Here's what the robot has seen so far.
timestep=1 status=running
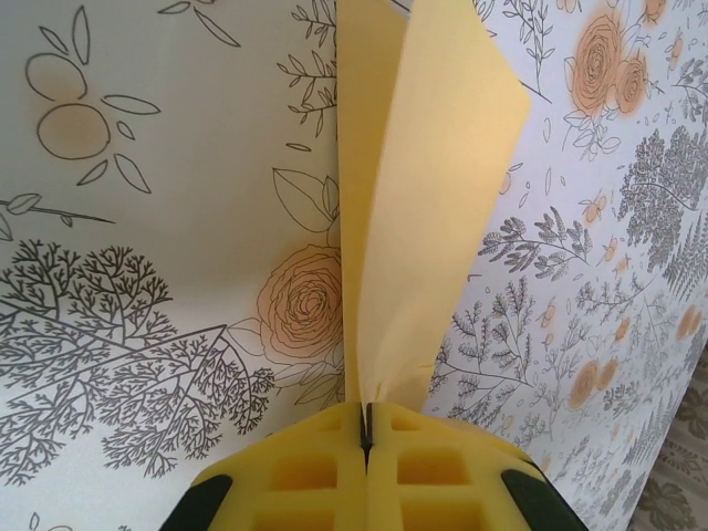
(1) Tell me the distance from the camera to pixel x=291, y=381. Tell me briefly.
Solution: 14.3 centimeters, roughly.
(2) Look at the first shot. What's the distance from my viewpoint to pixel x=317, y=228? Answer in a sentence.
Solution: That's 13.1 centimeters.
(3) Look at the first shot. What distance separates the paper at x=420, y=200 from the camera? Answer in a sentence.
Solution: The camera is 12.9 centimeters from the paper at x=420, y=200.
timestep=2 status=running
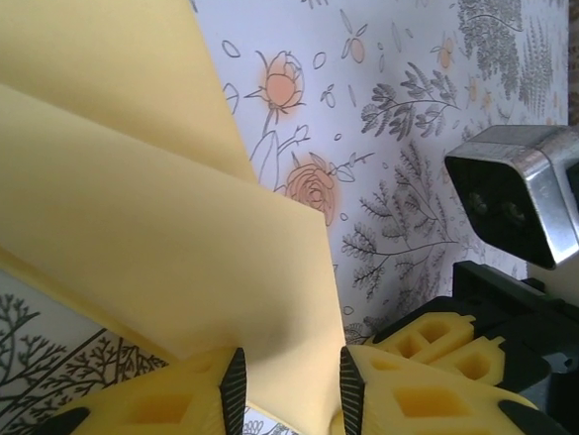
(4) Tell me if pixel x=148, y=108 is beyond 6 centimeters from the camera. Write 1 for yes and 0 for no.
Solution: 1
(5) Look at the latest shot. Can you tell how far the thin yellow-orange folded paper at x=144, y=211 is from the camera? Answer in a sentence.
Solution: The depth is 8.3 centimeters.
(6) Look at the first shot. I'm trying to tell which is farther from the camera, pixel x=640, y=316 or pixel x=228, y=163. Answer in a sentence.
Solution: Pixel x=640, y=316 is the farther one.
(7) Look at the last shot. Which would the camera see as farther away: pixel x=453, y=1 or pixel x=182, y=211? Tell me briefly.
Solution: Farther: pixel x=453, y=1
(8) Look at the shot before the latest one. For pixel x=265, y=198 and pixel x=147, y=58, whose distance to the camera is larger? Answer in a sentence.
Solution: Pixel x=265, y=198 is further away.
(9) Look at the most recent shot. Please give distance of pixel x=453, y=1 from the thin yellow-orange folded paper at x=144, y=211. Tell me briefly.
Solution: Around 22.5 centimeters.
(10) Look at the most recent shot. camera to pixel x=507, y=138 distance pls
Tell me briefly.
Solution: Roughly 12.7 centimeters.
